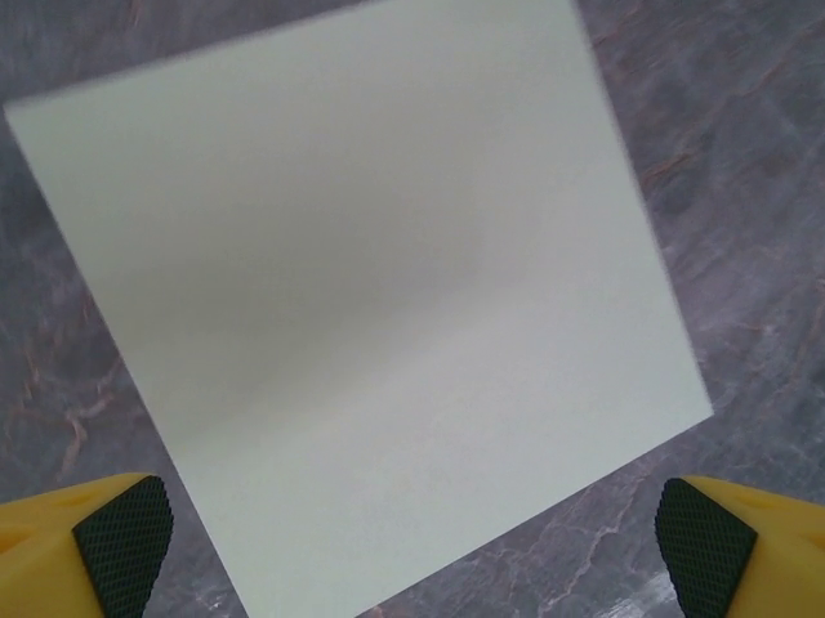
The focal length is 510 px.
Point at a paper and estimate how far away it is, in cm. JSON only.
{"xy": [356, 231], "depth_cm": 16.9}
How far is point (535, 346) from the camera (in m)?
0.186
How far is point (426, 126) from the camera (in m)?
0.174
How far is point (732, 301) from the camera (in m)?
0.207
